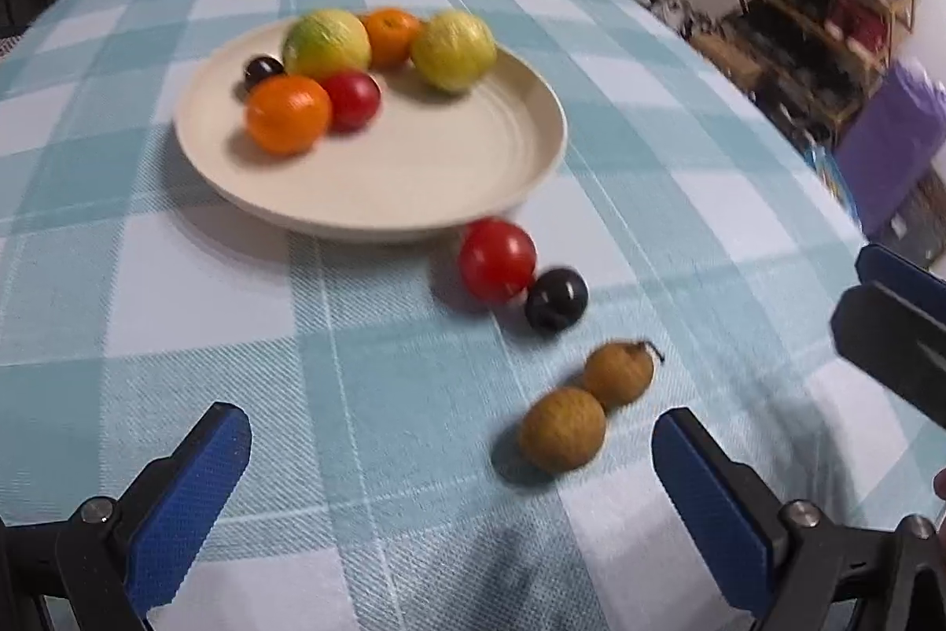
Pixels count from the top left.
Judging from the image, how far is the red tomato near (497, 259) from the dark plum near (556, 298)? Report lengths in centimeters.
That's roughly 2.5 centimeters.

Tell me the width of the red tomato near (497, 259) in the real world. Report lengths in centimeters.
roughly 2.9 centimeters

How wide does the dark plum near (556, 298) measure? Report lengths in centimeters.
I'd estimate 2.5 centimeters.

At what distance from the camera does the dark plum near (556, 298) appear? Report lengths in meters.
Roughly 0.170 meters.

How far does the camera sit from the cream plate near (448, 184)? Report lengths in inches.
About 8.9 inches.

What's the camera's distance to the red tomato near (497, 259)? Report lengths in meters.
Estimated at 0.171 meters.

